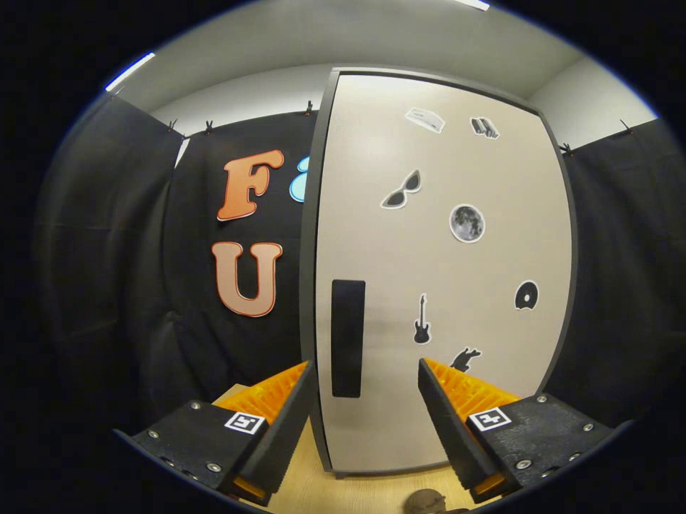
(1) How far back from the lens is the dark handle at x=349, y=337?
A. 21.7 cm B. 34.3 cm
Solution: A
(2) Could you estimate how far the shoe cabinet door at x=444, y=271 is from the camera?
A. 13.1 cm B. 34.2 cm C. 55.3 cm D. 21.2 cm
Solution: D
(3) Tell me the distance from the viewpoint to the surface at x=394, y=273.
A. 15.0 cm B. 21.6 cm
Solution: B
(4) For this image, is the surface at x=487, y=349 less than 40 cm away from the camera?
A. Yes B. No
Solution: A
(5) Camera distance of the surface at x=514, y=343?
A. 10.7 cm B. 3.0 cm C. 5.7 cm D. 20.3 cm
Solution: D
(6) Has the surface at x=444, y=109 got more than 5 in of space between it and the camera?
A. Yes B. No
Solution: A
